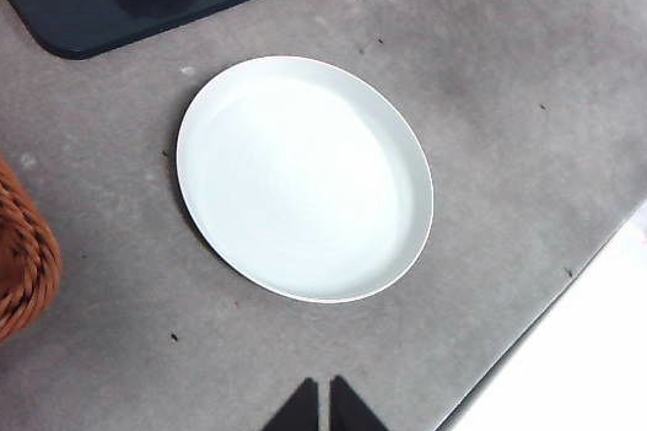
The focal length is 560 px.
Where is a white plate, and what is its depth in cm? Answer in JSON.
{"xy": [306, 182], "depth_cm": 39.9}
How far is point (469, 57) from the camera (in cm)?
50.8
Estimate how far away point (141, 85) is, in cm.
38.0
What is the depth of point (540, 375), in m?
0.422
